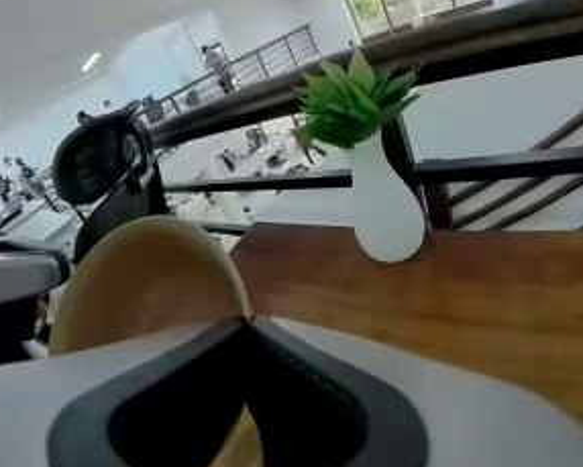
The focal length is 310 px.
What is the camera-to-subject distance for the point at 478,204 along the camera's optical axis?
2093 mm

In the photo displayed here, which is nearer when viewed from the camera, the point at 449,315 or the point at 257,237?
the point at 449,315

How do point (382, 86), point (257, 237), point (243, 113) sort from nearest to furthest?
point (382, 86) < point (243, 113) < point (257, 237)

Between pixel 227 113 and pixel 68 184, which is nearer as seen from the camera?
pixel 68 184

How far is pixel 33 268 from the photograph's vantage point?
159 millimetres

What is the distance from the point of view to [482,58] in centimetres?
33.8

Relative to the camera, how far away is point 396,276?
45.8 centimetres

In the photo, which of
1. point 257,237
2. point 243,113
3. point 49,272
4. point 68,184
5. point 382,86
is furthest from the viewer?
point 257,237

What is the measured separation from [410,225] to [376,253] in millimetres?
70

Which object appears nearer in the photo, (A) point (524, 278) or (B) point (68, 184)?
(A) point (524, 278)

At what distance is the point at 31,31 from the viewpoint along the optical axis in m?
2.95

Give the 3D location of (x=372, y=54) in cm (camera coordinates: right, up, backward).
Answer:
(12.7, 25.9, -40.4)

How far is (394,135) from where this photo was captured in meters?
0.50

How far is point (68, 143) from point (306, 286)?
50.6cm

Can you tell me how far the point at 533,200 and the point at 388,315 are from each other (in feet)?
6.77

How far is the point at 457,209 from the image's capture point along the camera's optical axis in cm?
220.9

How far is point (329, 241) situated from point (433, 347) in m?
0.27

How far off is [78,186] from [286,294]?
44.7 cm

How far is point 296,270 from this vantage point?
1.833 ft

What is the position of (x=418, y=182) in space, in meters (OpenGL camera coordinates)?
(0.232, 0.086, -0.544)

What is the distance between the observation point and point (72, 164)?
0.50m

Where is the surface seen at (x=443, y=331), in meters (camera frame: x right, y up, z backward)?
(0.183, -0.122, -0.367)

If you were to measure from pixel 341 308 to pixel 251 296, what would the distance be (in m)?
0.17
